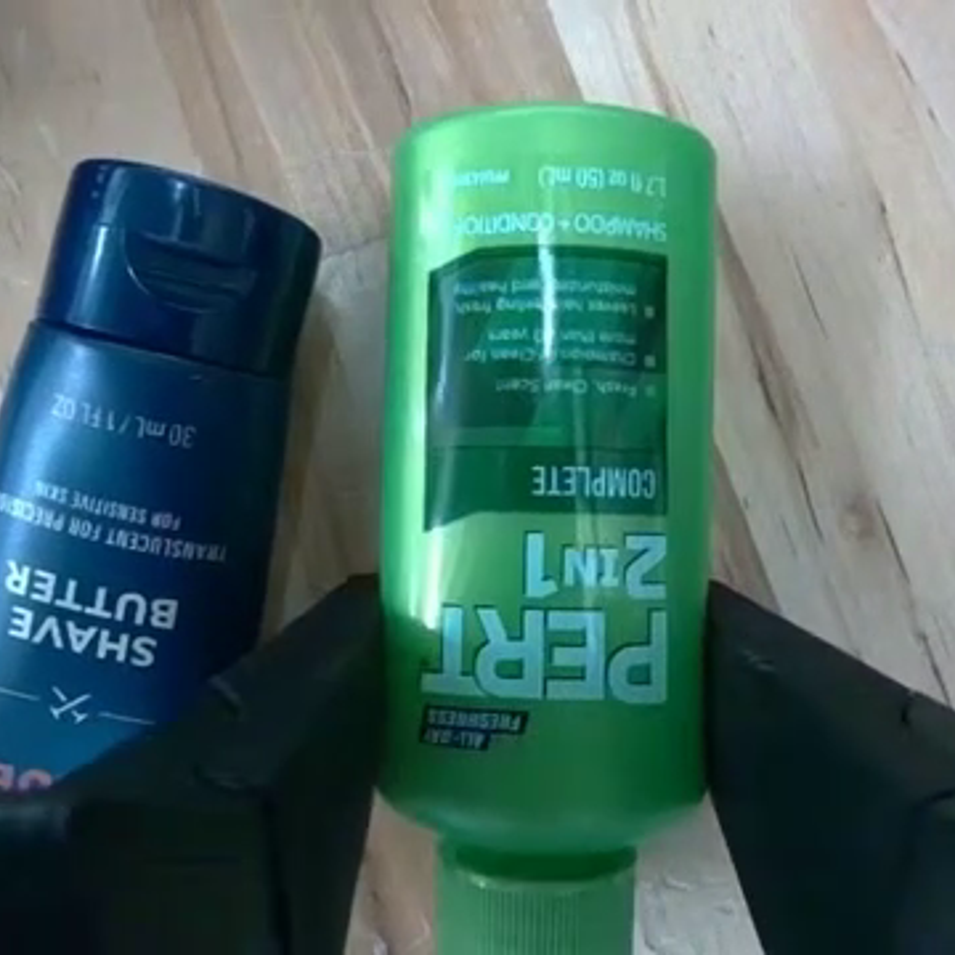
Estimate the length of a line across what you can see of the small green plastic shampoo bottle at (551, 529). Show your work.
Real span: about 3.5 cm
Endpoints: (386, 526), (710, 533)
Span in pixels = sqrt((710 - 386)^2 + (533 - 526)^2) = 324 px
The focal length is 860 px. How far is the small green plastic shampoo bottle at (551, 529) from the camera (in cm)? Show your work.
Depth = focal length * real span / span in pixels = 860 * 3.5 / 324 = 9.3 cm
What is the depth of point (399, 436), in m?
0.095
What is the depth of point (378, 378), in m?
0.115
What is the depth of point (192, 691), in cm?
9.5
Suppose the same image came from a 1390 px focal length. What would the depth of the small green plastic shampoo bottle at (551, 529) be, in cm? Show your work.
Depth = focal length * real span / span in pixels = 1390 * 3.5 / 324 = 15.0 cm
